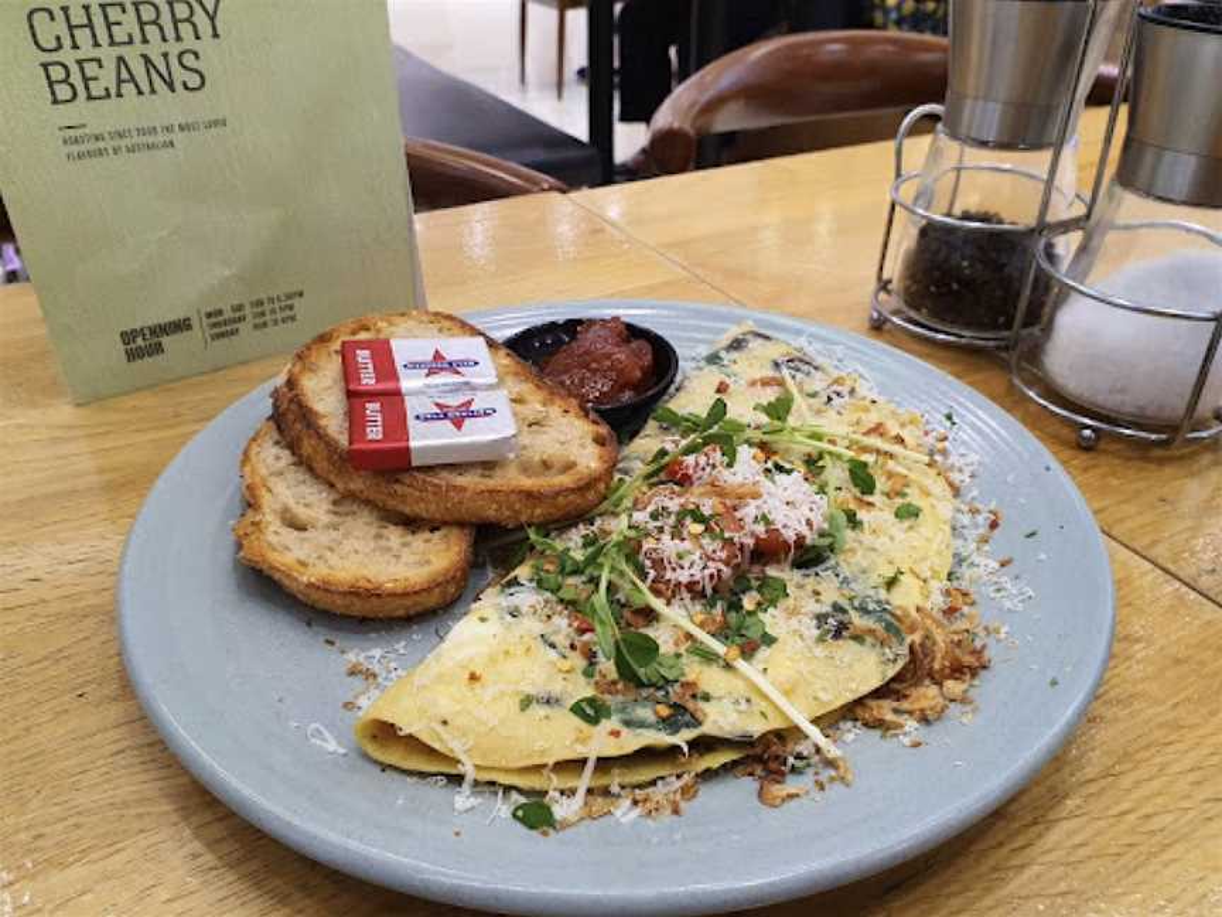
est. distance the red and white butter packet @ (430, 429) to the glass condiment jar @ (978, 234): 9.3 inches
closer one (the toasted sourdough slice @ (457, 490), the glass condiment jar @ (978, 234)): the toasted sourdough slice
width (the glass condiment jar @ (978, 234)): 2.6 inches
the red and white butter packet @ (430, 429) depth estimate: 18.9 inches
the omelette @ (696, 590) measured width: 4.1 inches
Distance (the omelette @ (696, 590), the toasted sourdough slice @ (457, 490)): 3.2 inches
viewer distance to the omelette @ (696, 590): 17.7 inches
